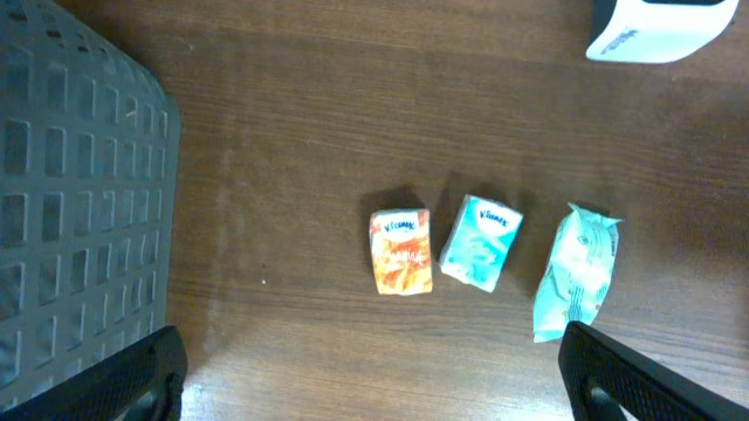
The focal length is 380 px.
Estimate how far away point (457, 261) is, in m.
0.34
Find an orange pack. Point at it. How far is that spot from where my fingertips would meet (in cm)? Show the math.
Where the fingertips would meet: pixel (372, 345), depth ≈ 9.5 cm
Orange pack: pixel (399, 227), depth ≈ 34.5 cm
Ahead = object depth - fingertip depth = 34.5 - 9.5 = 25.0 cm
Right of the fingertips ≈ 2.2 cm
Down from the fingertips ≈ -1.9 cm
Distance = √(ahead² + right² + down²) = √(25.0² + 2.2² + (-1.9)²) = 25.2 cm
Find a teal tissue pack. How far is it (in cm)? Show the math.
Location: (487, 223)
Opposite edges: (463, 282), (495, 202)
Size in the image = √((495 - 463)² + (282 - 202)²) = 86 px
True size ≈ 7.8 cm
Distance from the camera = focal length × true size / size in the image = 380 × 7.8 / 86 = 34.5 cm
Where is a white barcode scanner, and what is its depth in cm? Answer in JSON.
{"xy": [648, 30], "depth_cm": 30.1}
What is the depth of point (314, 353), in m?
0.38
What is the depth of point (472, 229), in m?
0.34
